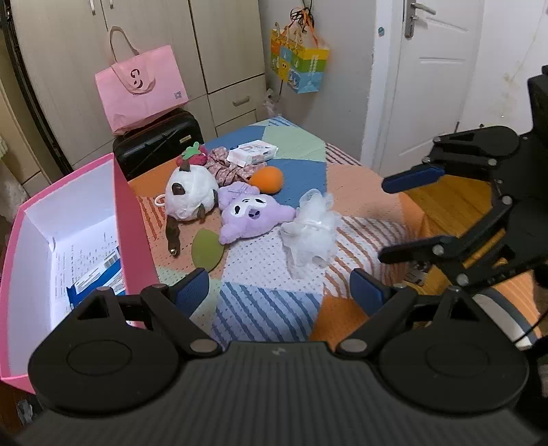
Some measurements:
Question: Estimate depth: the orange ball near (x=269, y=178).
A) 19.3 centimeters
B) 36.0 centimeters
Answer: B

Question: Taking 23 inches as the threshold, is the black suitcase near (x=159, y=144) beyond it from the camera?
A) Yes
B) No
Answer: A

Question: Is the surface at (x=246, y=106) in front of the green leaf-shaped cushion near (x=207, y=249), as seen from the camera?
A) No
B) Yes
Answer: A

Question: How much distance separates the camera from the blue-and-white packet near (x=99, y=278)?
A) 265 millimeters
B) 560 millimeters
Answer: A

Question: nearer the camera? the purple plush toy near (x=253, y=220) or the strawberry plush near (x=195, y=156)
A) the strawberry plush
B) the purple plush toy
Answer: B

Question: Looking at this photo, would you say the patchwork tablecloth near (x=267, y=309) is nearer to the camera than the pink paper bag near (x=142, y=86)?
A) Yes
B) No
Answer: A

